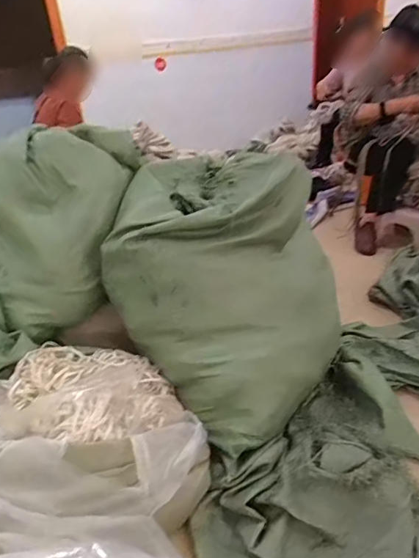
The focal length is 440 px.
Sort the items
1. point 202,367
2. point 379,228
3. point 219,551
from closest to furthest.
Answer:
point 219,551 → point 202,367 → point 379,228

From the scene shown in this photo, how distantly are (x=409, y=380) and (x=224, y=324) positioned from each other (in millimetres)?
557

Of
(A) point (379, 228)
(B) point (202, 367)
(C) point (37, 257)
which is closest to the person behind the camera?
(B) point (202, 367)

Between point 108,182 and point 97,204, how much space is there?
0.07m

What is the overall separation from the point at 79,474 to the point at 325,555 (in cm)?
48.9

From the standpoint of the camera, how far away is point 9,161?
112.7cm

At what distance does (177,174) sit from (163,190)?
0.10m

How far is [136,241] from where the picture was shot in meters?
1.02

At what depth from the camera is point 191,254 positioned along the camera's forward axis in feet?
3.37

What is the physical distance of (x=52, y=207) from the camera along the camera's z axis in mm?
1155

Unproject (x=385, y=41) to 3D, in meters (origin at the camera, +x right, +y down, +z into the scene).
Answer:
(0.665, -0.891, 1.779)

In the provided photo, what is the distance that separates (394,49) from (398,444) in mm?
1564

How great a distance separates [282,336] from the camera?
1070 millimetres

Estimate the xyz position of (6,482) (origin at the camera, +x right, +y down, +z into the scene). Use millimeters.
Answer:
(-358, 358, 728)

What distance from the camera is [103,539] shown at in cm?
70.0

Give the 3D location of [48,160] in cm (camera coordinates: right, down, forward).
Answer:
(-41.3, -30.0, 114.6)

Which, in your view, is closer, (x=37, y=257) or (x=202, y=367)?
(x=202, y=367)

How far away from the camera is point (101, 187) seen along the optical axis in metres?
1.20

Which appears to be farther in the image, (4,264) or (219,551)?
(4,264)

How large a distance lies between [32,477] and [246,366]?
20.37 inches

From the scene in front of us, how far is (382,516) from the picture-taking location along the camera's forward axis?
0.81 meters

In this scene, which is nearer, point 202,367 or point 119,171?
point 202,367

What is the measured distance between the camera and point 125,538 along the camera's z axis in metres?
0.71
